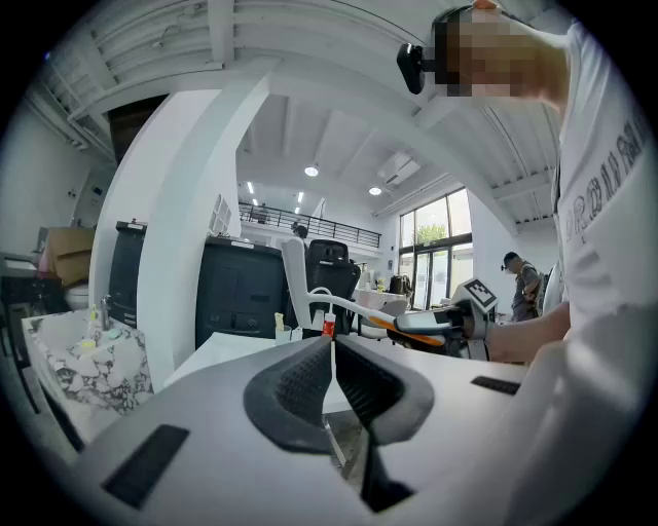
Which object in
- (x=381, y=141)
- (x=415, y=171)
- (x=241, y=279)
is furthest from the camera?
(x=415, y=171)

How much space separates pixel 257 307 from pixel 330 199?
244.19 inches

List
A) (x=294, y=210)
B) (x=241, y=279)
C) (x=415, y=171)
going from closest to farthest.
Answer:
(x=241, y=279) → (x=415, y=171) → (x=294, y=210)

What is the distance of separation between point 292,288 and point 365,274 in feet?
21.005

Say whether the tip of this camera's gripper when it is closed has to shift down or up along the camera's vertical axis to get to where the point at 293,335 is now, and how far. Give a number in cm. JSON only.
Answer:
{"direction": "down", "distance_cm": 33.1}

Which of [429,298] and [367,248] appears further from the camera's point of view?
[367,248]

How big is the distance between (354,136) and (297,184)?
2774 mm

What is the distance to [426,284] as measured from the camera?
16.476 feet

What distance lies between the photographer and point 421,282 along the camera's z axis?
5.247m

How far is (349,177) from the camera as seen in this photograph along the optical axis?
5894 millimetres

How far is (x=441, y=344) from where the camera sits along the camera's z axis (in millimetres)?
196

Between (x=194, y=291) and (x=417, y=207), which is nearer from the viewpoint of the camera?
(x=194, y=291)

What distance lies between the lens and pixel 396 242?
6.428 metres

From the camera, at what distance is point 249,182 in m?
5.427

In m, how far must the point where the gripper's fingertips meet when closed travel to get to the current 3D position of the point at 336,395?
0.509

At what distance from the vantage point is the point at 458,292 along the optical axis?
22.2 centimetres

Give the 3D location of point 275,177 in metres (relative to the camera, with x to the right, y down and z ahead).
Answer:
(-2.088, -3.243, 5.495)

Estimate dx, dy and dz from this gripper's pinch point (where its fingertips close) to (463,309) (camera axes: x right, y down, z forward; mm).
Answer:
(209, 28, 88)

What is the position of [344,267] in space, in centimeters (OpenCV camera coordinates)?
(11.8, 5.6, 109.6)

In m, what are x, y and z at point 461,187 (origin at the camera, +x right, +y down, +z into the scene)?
(4.524, -2.472, 4.053)

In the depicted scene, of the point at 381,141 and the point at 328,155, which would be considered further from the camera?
the point at 328,155

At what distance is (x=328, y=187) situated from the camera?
6.205 m

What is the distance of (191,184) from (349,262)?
1041mm

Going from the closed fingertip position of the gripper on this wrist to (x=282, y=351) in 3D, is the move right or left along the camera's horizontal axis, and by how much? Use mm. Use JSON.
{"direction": "left", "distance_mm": 34}

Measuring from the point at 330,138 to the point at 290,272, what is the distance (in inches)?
227.27

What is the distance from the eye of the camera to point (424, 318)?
0.197 m

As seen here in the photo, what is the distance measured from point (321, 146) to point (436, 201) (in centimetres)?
469.2
